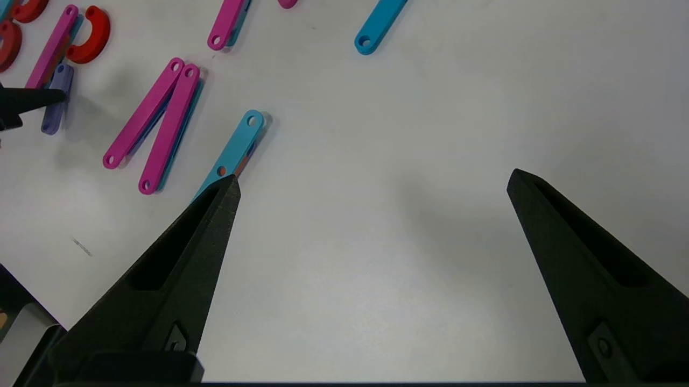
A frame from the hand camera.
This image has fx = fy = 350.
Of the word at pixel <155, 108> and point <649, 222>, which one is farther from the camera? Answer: word at pixel <155, 108>
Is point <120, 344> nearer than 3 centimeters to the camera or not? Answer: No
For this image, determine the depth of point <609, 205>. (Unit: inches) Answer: 8.6
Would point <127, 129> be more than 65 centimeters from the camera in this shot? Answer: No
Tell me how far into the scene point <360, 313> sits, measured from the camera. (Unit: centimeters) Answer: 25.2
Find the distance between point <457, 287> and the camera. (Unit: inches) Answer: 9.3
